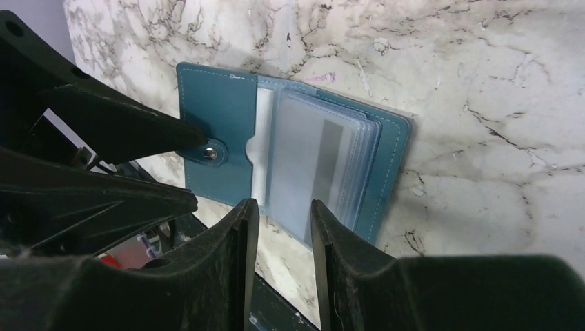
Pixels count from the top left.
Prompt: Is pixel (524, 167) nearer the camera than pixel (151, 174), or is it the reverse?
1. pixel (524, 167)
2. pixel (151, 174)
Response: 1.

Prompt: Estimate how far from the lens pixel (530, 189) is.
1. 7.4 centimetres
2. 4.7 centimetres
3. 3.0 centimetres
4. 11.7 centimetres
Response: 4.

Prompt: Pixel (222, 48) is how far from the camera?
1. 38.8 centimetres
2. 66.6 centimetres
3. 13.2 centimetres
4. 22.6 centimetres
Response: 4.

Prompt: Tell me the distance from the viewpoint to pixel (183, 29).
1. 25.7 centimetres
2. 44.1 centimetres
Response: 1.

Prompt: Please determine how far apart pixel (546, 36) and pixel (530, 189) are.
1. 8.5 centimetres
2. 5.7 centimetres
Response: 2.

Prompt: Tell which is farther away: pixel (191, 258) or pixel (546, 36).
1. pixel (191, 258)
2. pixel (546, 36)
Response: 2.

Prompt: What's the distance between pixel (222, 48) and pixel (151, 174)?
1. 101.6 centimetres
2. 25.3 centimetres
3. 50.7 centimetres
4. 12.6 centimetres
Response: 2.

